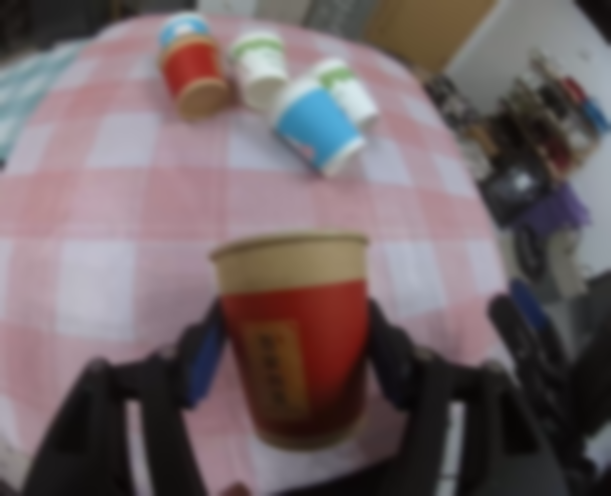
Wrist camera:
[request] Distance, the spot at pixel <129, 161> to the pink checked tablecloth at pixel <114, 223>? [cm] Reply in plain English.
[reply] I'd say 6.4 centimetres.
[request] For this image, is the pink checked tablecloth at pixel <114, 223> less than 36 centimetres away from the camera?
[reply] yes
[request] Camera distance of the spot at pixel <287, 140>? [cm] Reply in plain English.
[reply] Estimated at 25.5 centimetres.
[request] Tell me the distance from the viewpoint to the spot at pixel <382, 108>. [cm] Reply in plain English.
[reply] Roughly 35.0 centimetres.
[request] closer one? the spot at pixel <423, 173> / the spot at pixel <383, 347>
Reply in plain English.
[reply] I'd say the spot at pixel <383, 347>.
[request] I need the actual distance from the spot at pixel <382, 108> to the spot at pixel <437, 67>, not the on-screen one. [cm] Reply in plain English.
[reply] 247.6 centimetres
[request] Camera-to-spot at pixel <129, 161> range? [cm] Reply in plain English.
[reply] About 18.6 centimetres.
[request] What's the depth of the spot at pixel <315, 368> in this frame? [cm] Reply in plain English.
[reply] The camera is 8.2 centimetres from the spot at pixel <315, 368>.
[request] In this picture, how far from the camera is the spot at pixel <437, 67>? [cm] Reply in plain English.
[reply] Roughly 183.3 centimetres.
